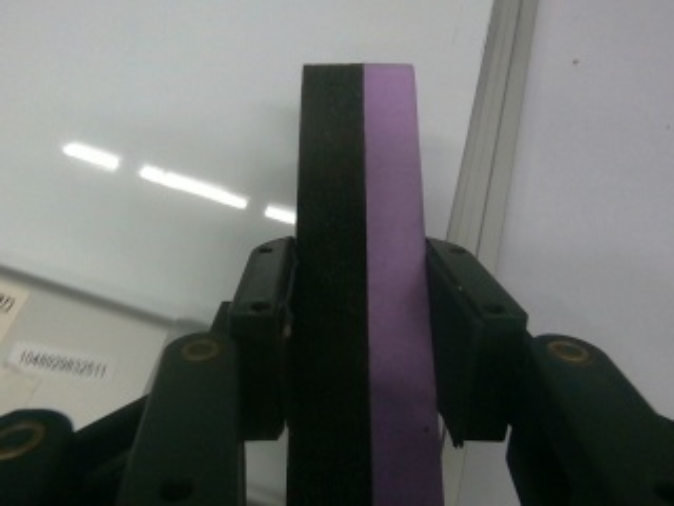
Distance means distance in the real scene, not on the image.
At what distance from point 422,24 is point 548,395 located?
0.555ft

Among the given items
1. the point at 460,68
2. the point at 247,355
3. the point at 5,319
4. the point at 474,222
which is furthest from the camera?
the point at 460,68

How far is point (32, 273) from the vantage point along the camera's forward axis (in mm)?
142

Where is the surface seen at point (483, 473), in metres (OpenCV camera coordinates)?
(0.043, 0.065, 0.138)

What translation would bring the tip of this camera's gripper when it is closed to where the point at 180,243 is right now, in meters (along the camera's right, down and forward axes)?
(-0.055, -0.010, 0.037)

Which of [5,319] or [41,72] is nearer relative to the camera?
[5,319]

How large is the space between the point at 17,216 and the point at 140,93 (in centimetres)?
6.1

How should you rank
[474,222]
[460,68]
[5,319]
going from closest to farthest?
[5,319] → [474,222] → [460,68]

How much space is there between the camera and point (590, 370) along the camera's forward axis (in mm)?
67

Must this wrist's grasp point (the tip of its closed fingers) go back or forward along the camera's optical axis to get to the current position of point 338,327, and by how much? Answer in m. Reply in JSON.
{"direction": "back", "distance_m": 0.022}

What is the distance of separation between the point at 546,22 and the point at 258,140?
138 millimetres

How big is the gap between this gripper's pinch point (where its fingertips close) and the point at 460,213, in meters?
0.066

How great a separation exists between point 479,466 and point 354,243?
0.087 meters

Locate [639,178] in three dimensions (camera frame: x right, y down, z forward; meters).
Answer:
(0.114, -0.028, 0.179)

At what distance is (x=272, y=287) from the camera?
81mm

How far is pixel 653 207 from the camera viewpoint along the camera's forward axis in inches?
6.92

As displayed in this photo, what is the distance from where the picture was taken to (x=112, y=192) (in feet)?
0.504

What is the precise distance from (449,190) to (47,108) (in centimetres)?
15.0

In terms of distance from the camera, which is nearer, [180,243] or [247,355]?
[247,355]

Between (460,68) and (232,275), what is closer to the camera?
(232,275)

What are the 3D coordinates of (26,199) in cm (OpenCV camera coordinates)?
(-10.7, -1.8, 15.0)

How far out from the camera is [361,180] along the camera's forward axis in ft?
0.346

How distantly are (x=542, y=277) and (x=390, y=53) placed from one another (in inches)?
4.04

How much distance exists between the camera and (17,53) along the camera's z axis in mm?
169

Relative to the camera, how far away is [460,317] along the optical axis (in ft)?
0.259

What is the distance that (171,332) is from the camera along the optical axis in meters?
0.137

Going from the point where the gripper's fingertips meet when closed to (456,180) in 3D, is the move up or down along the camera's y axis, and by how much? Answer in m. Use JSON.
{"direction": "up", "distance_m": 0.032}
